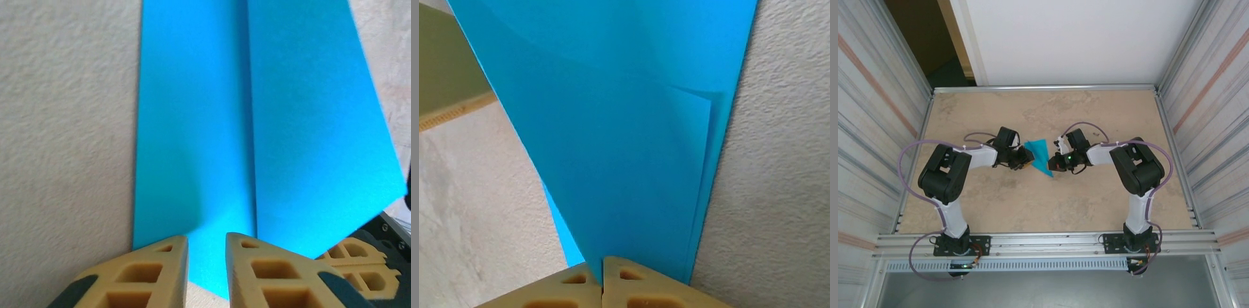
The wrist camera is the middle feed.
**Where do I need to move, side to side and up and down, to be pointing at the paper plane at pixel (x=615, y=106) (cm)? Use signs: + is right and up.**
(0.2, 3.8)

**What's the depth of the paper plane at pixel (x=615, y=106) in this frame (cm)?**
9.5

